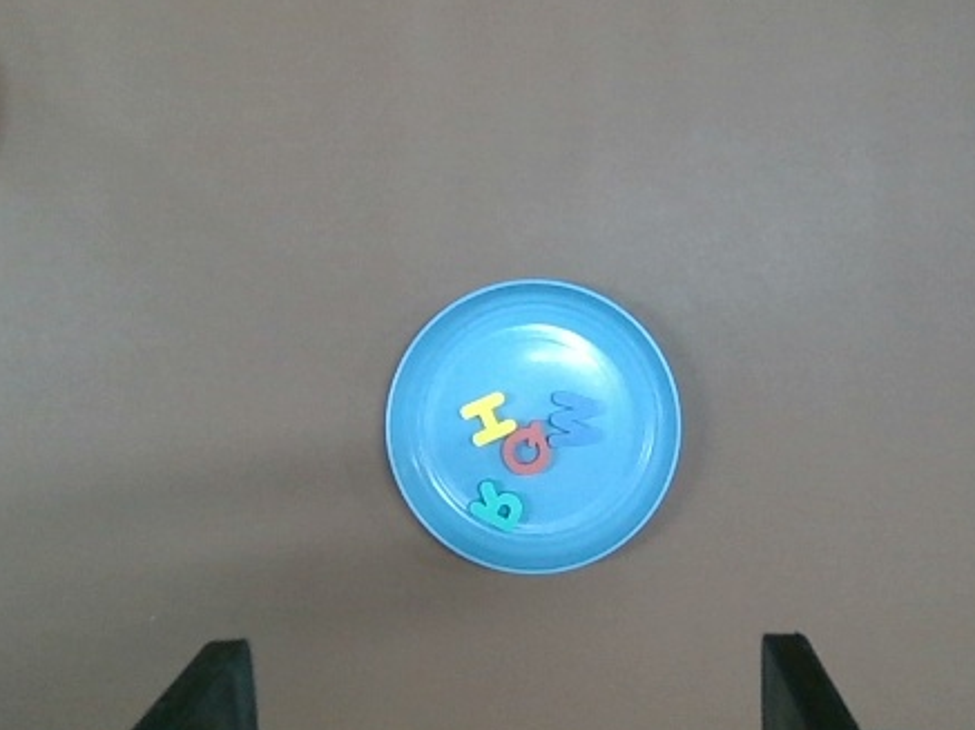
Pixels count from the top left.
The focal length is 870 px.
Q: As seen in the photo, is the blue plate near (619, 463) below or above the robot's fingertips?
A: above
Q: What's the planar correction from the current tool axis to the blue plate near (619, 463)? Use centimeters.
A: right 5; down 8
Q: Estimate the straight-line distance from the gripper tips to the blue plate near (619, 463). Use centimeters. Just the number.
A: 43
